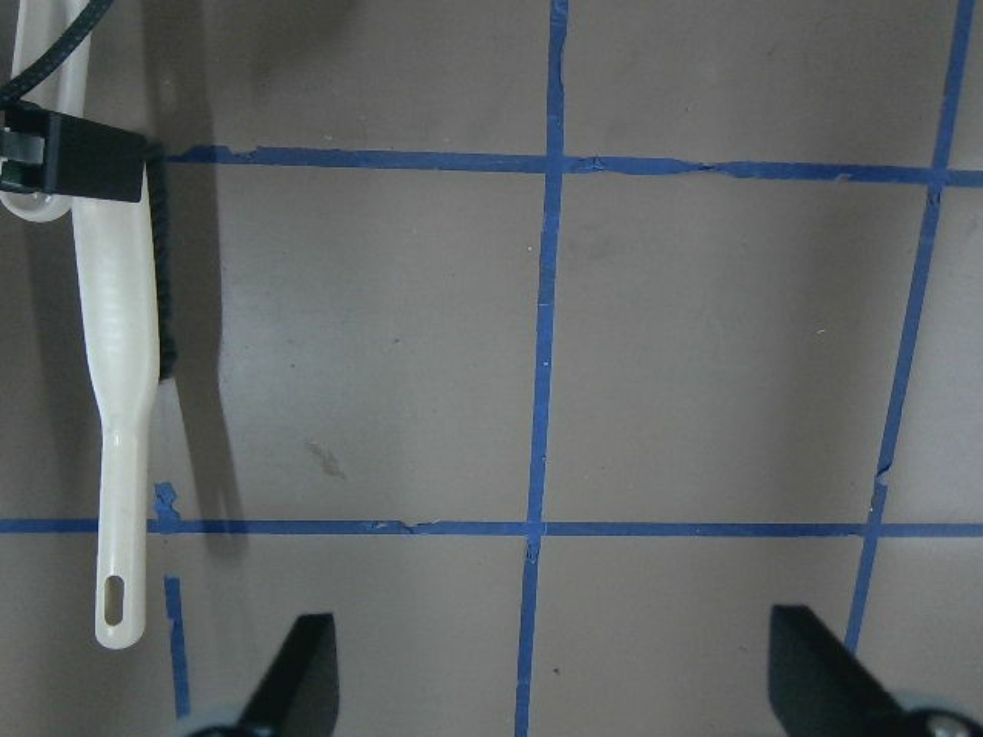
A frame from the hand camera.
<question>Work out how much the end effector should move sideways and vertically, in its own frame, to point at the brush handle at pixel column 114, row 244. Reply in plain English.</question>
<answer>Go 8.3 inches left and 3.9 inches up.</answer>
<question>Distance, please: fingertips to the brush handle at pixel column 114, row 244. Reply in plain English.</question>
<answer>It's 12.8 inches.</answer>
